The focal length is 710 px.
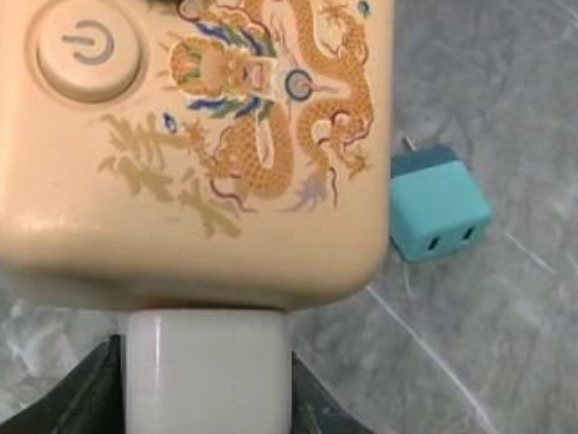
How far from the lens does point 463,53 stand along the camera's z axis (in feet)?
1.397

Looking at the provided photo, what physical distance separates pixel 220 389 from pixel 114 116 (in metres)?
0.041

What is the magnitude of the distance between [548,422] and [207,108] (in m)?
0.249

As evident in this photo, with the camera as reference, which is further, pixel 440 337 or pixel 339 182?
pixel 440 337

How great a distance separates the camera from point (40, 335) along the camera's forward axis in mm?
289

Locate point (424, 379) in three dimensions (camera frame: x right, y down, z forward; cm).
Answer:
(5.6, 6.8, 29.6)

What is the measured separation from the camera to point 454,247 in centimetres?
33.3

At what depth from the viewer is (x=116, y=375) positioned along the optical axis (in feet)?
0.403

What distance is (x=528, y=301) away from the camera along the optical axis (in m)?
0.325

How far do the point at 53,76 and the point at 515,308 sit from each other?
275 mm

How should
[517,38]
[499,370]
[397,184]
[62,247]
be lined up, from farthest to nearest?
[517,38] → [397,184] → [499,370] → [62,247]

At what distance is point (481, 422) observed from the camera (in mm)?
286

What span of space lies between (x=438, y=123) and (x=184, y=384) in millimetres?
313

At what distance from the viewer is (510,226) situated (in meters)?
0.351

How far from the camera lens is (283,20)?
98 millimetres

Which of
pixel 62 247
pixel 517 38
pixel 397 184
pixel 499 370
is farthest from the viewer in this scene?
pixel 517 38

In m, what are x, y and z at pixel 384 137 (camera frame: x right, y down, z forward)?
(0.013, -0.011, 0.100)

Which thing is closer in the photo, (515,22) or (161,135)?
(161,135)

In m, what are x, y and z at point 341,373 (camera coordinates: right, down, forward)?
(0.022, 0.066, 0.293)

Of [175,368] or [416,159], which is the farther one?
[416,159]

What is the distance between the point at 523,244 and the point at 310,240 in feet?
0.902

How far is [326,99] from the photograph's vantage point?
9.7cm

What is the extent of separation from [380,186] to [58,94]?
44 mm
